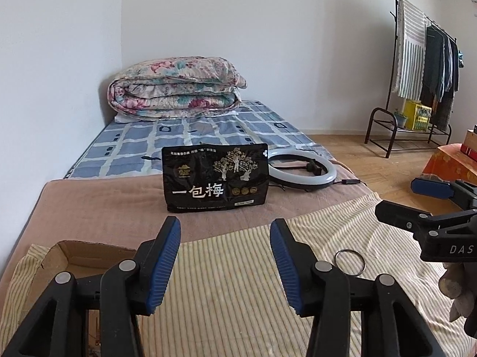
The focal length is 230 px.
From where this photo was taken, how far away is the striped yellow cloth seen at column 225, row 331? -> Around 26.1 cm.
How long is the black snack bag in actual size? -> I'd guess 23.5 cm.
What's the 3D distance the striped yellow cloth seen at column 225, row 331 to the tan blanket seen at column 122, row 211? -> About 36.1 cm, straight-line.
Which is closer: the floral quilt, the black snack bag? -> Should be the black snack bag.
